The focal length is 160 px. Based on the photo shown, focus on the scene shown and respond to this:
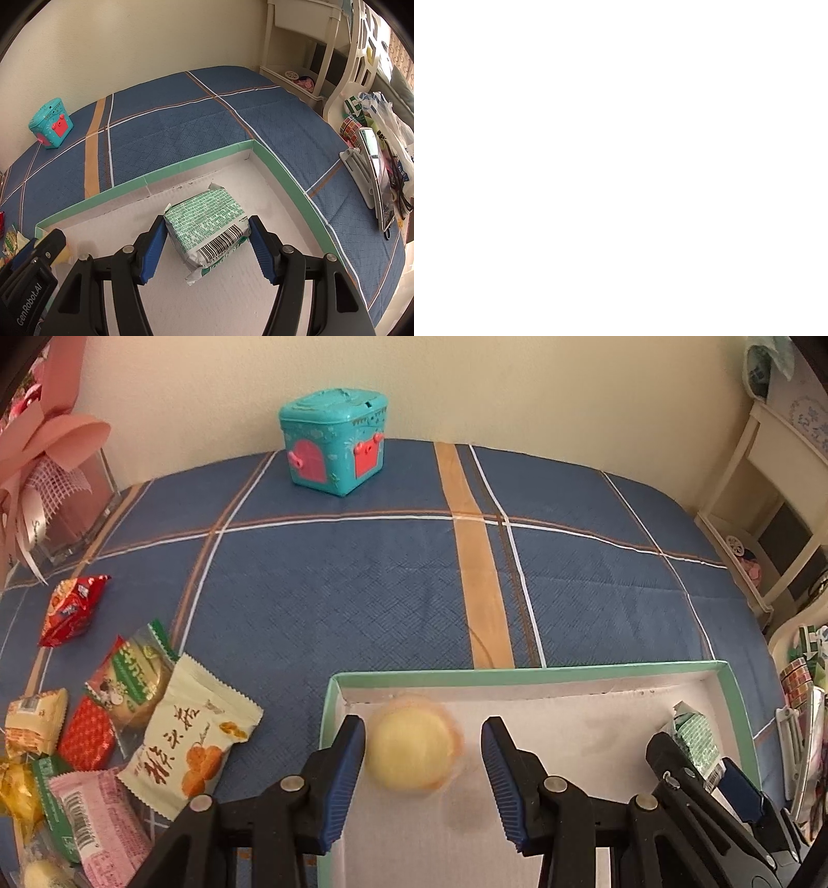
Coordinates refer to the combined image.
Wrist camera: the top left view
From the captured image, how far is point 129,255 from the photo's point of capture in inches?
2.61

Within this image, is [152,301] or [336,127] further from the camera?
[336,127]

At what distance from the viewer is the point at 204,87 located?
299mm

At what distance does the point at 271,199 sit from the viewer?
159 mm

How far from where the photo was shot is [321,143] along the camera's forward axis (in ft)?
0.702

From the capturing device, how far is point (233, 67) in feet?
1.279

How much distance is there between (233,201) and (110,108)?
1.025 feet

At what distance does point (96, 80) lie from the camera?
262 millimetres

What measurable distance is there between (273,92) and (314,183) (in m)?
0.240

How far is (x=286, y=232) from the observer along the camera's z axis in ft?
0.456

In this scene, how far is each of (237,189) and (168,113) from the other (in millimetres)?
170

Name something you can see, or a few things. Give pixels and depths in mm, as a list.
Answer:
- white tray (233, 297): 108 mm

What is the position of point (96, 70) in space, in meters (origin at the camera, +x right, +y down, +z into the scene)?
(-0.260, -0.256, 0.243)

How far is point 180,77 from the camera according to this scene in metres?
0.334

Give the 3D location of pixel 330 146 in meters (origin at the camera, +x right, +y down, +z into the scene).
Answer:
(0.217, -0.055, 0.212)

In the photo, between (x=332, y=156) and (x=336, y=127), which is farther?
(x=336, y=127)

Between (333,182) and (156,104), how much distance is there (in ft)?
1.053

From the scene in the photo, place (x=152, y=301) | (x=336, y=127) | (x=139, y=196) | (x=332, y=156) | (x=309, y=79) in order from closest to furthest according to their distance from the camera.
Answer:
(x=152, y=301), (x=139, y=196), (x=332, y=156), (x=336, y=127), (x=309, y=79)
